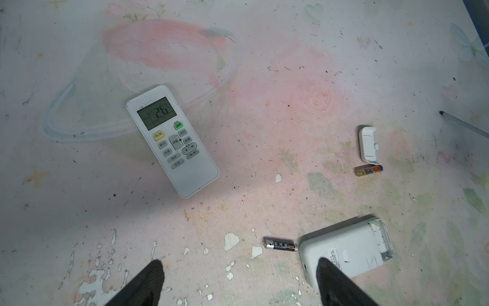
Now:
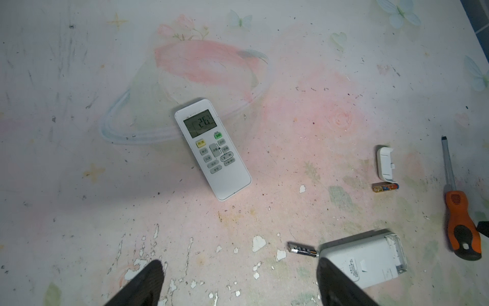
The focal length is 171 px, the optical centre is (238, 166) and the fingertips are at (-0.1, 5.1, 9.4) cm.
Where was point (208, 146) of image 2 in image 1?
[168, 138]
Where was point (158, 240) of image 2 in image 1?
[117, 247]
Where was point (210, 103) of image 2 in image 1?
[167, 89]
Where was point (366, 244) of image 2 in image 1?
[348, 232]
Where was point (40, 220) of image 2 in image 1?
out of view
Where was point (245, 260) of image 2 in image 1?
[217, 260]
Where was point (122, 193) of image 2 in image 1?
[71, 198]
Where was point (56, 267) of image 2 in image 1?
out of view
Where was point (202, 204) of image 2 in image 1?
[166, 203]
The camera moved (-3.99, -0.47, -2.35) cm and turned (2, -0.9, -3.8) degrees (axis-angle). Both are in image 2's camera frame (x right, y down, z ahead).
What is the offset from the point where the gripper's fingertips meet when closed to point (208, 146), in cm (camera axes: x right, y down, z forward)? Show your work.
In image 1: (168, 138)
Lens distortion: small
With the camera's turn undone = (168, 138) rotated by (-2, 0.9, 3.8) degrees = (173, 140)
Parallax in x = 173 - 208 = -35 px
Pixels from centre = 173 - 238 = -65 px
Depth = (focal length * move right - pixels from centre * move ahead) / parallax = (171 * (-3.99) - (-65) * (-2.35)) / (-35) = (-682.29 - 152.75) / (-35) = -835.04 / (-35) = 23.9 cm
Right of the camera = (x - centre x) * depth / focal length = (208 - 238) * 23.9 / 171 = -4.2 cm
Down from the camera = (y - centre y) * depth / focal length = (146 - 166) * 23.9 / 171 = -2.8 cm
From the fingertips = (right, down, depth) - fingertips = (-4.2, -2.8, 23.9) - (-0.1, 5.1, 9.4) = (-4.1, -7.9, 14.5) cm
Would the fingertips close on that exact spot? no
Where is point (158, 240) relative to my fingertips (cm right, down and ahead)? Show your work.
In image 1: (117, 247)
Lens distortion: small
With the camera's turn undone = (117, 247) rotated by (-2, 0.9, 3.8) degrees = (114, 245)
Parallax in x = 114 - 158 = -44 px
Pixels from centre = 114 - 238 = -124 px
Depth = (focal length * move right - pixels from centre * move ahead) / parallax = (171 * (-3.99) - (-124) * (-2.35)) / (-44) = (-682.29 - 291.4) / (-44) = -973.69 / (-44) = 22.1 cm
Right of the camera ~ -10.2 cm
Down from the camera ~ 8.8 cm
From the fingertips = (right, down, depth) - fingertips = (-10.2, 8.8, 22.1) - (-0.1, 5.1, 9.4) = (-10.1, 3.7, 12.7) cm
Would the fingertips close on that exact spot? no
